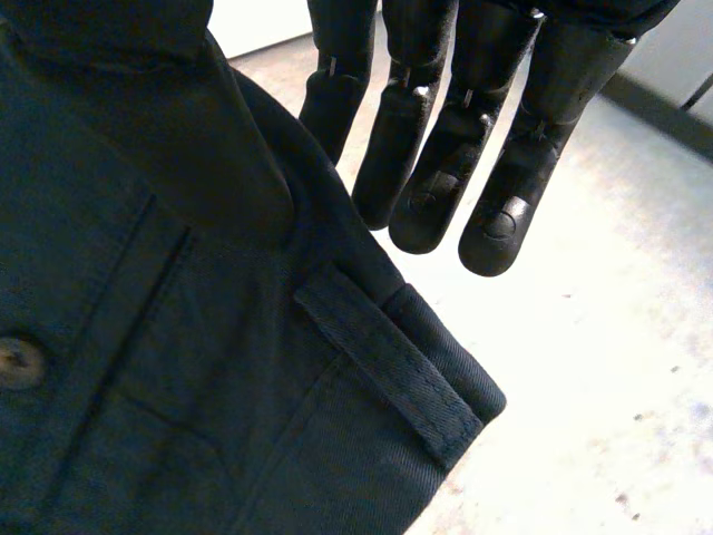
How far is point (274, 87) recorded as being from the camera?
96.3 centimetres

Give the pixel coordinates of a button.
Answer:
(18, 361)

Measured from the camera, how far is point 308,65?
102.1 centimetres

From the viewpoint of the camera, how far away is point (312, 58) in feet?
3.404
